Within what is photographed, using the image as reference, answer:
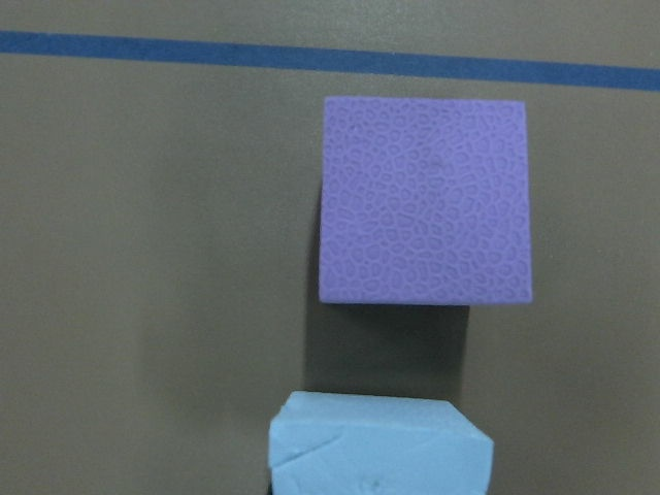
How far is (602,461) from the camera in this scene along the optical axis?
18.8 cm

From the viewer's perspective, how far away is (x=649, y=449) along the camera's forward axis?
0.619 ft

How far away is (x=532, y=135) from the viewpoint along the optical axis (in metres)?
0.203

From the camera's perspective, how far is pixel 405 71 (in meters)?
0.206

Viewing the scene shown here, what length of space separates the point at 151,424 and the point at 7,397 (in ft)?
0.191

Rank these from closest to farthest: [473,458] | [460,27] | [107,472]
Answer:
1. [473,458]
2. [107,472]
3. [460,27]

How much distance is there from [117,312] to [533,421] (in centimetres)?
17.3

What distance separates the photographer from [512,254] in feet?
0.450

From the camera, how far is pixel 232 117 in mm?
202

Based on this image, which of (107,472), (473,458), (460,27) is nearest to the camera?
(473,458)

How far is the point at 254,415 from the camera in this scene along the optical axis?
7.43 inches

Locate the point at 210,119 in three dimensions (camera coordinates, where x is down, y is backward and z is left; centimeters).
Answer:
(-5.4, -20.2, 5.1)

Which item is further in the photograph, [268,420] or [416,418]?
[268,420]

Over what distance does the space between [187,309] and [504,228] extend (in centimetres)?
12.6

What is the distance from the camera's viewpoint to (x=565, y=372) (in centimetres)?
19.2

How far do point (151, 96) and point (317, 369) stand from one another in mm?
135

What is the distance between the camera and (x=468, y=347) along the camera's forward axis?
7.58 inches

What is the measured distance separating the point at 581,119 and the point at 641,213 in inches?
1.87

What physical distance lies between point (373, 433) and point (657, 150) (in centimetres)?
17.4

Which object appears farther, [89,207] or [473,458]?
[89,207]

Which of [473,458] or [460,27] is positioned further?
[460,27]

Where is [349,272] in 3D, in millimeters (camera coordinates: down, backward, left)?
(8, -136, -5)

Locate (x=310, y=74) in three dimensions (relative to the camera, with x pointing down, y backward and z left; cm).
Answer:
(-7.4, -20.5, 0.8)
